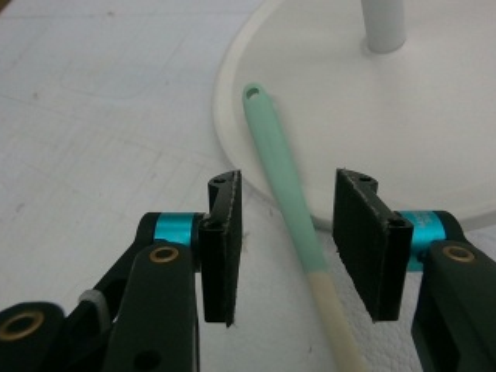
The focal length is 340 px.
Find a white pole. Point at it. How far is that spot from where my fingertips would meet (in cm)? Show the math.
Where the fingertips would meet: pixel (281, 204), depth ≈ 11.2 cm
White pole: pixel (389, 28), depth ≈ 16.3 cm
Ahead = object depth - fingertip depth = 16.3 - 11.2 = 5.1 cm
Right of the fingertips ≈ 5.7 cm
Down from the fingertips ≈ -8.3 cm
Distance = √(ahead² + right² + down²) = √(5.1² + 5.7² + (-8.3)²) = 11.3 cm
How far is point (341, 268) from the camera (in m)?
0.14
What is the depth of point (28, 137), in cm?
30.8
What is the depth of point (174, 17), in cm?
30.4
